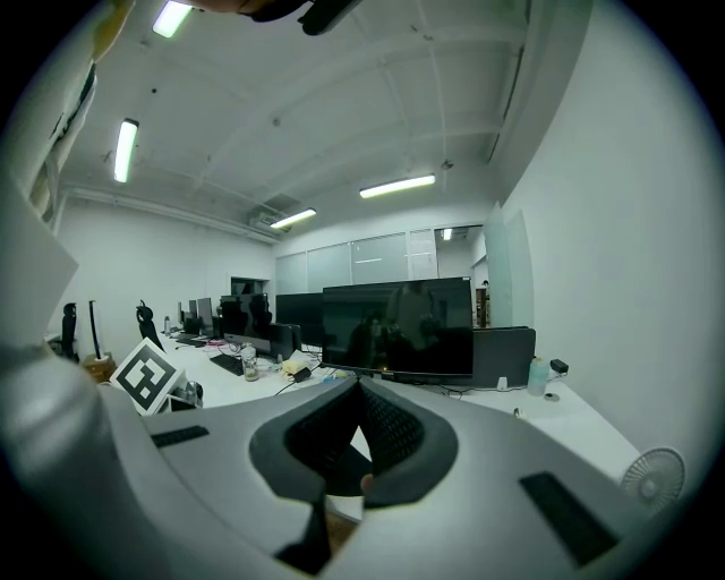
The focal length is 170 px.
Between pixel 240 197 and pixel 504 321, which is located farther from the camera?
pixel 240 197

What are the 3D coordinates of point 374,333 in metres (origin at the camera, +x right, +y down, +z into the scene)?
(0.047, 0.157, 0.657)

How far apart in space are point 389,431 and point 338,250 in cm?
360.8

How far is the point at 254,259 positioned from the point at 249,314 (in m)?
3.80

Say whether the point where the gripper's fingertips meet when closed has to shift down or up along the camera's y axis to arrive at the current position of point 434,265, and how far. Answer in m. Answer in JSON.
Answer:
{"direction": "up", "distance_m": 0.530}

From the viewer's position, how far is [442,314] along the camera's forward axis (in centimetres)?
57.0

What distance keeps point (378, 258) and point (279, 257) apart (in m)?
2.73

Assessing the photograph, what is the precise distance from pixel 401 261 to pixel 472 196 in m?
1.78

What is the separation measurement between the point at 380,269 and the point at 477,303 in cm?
313.1

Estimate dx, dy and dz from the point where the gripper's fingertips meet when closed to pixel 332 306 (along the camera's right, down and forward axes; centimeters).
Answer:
(-12.4, 0.4, 63.8)

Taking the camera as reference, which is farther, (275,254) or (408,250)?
(275,254)

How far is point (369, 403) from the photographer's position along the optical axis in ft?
0.31

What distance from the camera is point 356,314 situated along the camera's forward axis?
2.284ft

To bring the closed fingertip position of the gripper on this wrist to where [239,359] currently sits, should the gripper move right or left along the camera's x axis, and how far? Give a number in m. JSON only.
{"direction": "left", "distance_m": 0.818}

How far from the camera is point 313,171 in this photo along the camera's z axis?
2511 mm

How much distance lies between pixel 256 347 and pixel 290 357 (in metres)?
0.28

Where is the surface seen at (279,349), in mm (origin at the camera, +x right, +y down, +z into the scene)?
(-537, 363, 1014)

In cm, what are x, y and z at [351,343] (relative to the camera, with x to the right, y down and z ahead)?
(-4.3, 20.8, 68.7)

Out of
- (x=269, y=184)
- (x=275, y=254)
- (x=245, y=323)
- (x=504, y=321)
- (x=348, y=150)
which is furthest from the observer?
(x=275, y=254)

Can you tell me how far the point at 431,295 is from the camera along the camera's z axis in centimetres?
59.4

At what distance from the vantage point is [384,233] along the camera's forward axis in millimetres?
3126

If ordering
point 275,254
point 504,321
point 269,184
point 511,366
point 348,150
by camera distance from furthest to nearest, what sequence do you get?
point 275,254 > point 269,184 > point 348,150 > point 504,321 > point 511,366

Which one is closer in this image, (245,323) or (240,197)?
(245,323)

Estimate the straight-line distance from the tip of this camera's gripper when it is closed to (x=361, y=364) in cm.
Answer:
59.9

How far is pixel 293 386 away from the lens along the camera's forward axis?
0.70 metres

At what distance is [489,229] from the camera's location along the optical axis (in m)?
2.16

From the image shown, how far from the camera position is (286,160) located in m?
2.38
